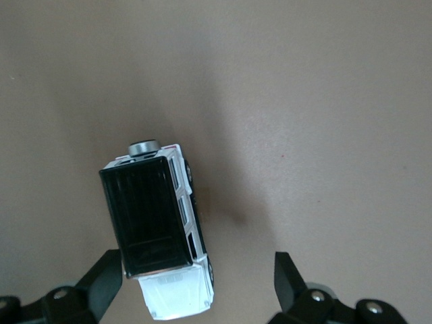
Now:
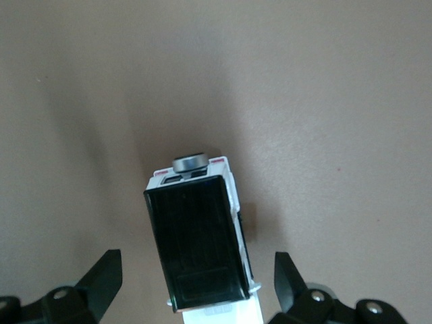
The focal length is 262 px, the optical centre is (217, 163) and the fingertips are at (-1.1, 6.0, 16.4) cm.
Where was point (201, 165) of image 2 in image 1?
[152, 150]
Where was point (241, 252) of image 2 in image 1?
[189, 226]
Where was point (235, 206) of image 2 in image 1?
[184, 187]
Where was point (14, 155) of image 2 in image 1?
out of view
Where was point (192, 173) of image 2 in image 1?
[144, 156]
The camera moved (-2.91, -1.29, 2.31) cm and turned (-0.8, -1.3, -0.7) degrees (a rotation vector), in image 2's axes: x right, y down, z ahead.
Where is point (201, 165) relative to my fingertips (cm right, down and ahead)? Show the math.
In image 1: (152, 150)
Lens distortion: small
With the camera's turn undone = (152, 150) rotated by (0.8, 1.3, 0.7) degrees = (158, 146)
Disparity in x = 158 − 201 = -43 px
Pixels from centre = 158 − 217 = -59 px
Depth = (focal length × move right − pixels from centre × move ahead) ÷ disparity = (262 × (-2.91) − (-59) × 2.31) ÷ (-43) = (-762.42 − (-136.29)) ÷ (-43) = -626.13 ÷ (-43) = 14.6 cm
Right of the camera = (x − centre x) × depth ÷ focal length = (201 − 217) × 14.6 ÷ 262 = -0.9 cm
Down from the camera = (y − centre y) × depth ÷ focal length = (165 − 163) × 14.6 ÷ 262 = 0.1 cm
From the fingertips = (right, down, depth) − fingertips = (-0.9, 0.1, 14.6) − (-1.1, 6.0, 16.4) = (0.2, -5.9, -1.8) cm
Would the fingertips close on that exact spot? no
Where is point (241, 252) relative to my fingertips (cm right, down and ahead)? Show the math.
In image 1: (189, 226)
Lens distortion: small
With the camera's turn undone = (189, 226) rotated by (0.8, 1.3, 0.7) degrees = (194, 222)
Disparity in x = 194 − 241 = -47 px
Pixels from centre = 194 − 217 = -23 px
Depth = (focal length × move right − pixels from centre × move ahead) ÷ disparity = (262 × (-2.91) − (-23) × 2.31) ÷ (-47) = (-762.42 − (-53.13)) ÷ (-47) = -709.29 ÷ (-47) = 15.1 cm
Right of the camera = (x − centre x) × depth ÷ focal length = (241 − 217) × 15.1 ÷ 262 = 1.4 cm
Down from the camera = (y − centre y) × depth ÷ focal length = (252 − 163) × 15.1 ÷ 262 = 5.1 cm
From the fingertips = (right, down, depth) − fingertips = (1.4, 5.1, 15.1) − (-1.1, 6.0, 16.4) = (2.5, -0.9, -1.3) cm
Would the fingertips close on that exact spot? maybe
